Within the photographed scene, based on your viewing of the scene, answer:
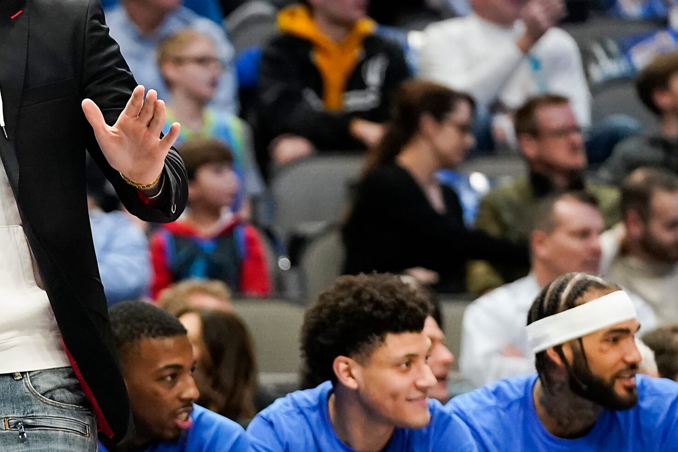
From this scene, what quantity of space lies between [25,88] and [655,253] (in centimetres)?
716

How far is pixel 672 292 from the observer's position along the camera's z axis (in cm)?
1241

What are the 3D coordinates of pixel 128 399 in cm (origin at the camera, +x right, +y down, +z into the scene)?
(-35, 28, 558)

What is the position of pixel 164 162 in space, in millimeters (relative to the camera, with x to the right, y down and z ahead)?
(-276, -100, 5394)

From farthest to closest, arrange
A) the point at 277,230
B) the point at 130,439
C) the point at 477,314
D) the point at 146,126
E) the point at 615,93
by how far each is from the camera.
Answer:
the point at 615,93 > the point at 277,230 > the point at 477,314 > the point at 130,439 > the point at 146,126

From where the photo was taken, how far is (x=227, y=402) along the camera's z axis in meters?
9.86

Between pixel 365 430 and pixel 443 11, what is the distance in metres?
9.55

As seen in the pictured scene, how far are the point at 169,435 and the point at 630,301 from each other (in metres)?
1.21

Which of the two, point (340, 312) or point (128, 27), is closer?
point (340, 312)

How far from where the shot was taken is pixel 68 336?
5.37 metres

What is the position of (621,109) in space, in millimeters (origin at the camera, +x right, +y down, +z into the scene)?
(1348, -557, 16241)

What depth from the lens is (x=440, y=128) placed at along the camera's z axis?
13081mm

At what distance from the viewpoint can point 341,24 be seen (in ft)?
49.9

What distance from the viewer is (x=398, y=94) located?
43.3ft

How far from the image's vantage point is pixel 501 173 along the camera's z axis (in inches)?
569

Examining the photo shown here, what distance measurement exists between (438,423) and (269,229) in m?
5.40

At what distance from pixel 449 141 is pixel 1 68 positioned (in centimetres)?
771

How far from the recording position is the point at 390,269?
12.5 m

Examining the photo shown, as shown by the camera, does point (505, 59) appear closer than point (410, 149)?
No

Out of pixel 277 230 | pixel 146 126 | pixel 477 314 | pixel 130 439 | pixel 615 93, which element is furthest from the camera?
pixel 615 93

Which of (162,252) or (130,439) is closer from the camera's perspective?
(130,439)

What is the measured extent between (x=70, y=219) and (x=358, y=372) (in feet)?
8.82

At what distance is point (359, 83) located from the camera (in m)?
15.3
